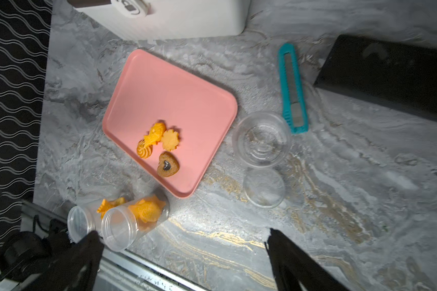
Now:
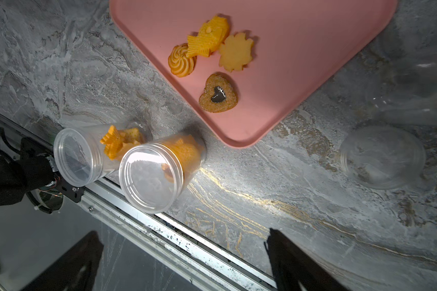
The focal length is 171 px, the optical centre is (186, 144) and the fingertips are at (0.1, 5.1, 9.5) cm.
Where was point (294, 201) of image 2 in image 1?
[231, 230]
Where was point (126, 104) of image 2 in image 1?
[117, 181]
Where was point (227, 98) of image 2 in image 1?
[171, 166]
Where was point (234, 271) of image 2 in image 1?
out of view
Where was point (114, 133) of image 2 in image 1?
[105, 203]
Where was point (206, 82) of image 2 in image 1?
[159, 159]
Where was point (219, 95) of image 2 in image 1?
[167, 165]
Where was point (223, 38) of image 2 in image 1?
[162, 133]
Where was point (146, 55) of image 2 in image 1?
[123, 149]
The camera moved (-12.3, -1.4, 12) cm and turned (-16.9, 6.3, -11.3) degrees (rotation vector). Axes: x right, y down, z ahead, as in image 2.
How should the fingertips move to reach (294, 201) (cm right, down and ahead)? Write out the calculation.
Same point in image 1: (231, 230)
Lens distortion: small
With the camera's turn undone = (231, 230) rotated by (16.9, -6.3, 11.3) degrees = (197, 177)
Shift in x = 197 - 294 = -97 px
Pixels from centre = 197 - 186 = 11 px
Depth = (focal length * move right - pixels from centre * move ahead) / shift = (171 * (-12.3) - 11 * 12) / (-97) = (-2103.3 - 132) / (-97) = -2235.3 / (-97) = 23.0 cm
Right of the camera ~ 14.7 cm
Down from the camera ~ 7.2 cm
Offset = (right, down, depth) - fingertips = (14.7, 7.2, 23.0) - (0.1, 5.1, 9.5) = (14.6, 2.1, 13.5) cm
Between the fingers? no
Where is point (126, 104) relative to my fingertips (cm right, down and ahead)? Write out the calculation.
Same point in image 1: (117, 181)
Lens distortion: small
With the camera's turn undone = (117, 181) rotated by (16.9, -6.3, 11.3) degrees = (93, 114)
Shift in x = 93 - 126 = -33 px
Pixels from centre = 93 - 186 = -93 px
Depth = (focal length * move right - pixels from centre * move ahead) / shift = (171 * (-12.3) - (-93) * 12) / (-33) = (-2103.3 - (-1116)) / (-33) = -987.3 / (-33) = 29.9 cm
Right of the camera ~ -10.4 cm
Down from the camera ~ -6.3 cm
Offset = (right, down, depth) - fingertips = (-10.4, -6.3, 29.9) - (0.1, 5.1, 9.5) = (-10.5, -11.4, 20.4) cm
Between the fingers? no
